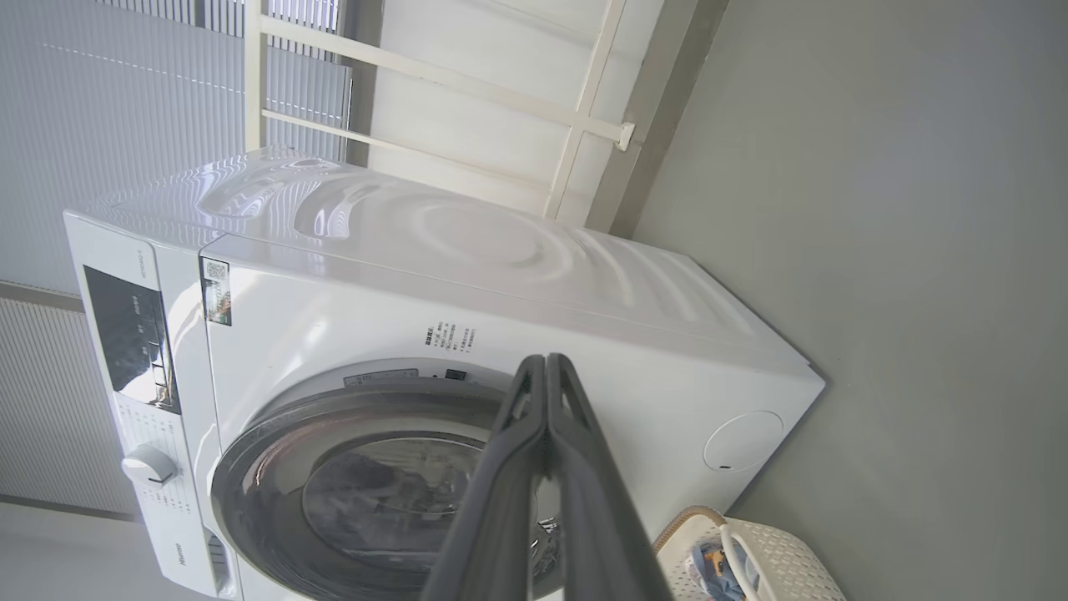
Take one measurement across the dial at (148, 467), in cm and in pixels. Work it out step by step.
True size ≈ 4.8 cm
Opposite edges: (132, 451), (163, 482)
Size in pixels = √((163 - 132)² + (482 - 451)²) = 44 px
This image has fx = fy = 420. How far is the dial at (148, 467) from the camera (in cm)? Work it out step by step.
Distance from the camera = focal length × true size / size in pixels = 420 × 4.8 / 44 = 45.8 cm
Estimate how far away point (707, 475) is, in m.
0.514
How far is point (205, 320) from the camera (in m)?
0.360
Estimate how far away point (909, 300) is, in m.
0.431
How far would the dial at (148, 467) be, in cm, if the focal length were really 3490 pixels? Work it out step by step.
Distance from the camera = focal length × true size / size in pixels = 3490 × 4.8 / 44 = 380.7 cm
